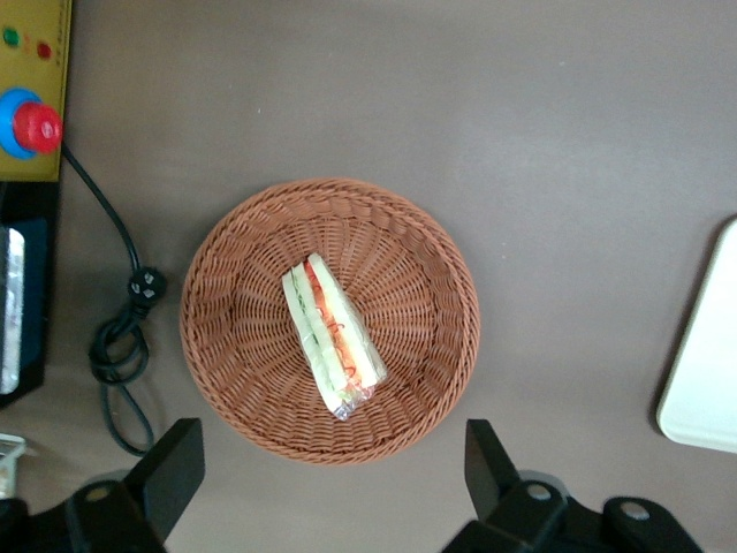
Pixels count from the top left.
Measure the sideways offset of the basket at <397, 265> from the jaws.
4 cm to the right, roughly.
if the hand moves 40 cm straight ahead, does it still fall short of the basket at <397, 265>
nope
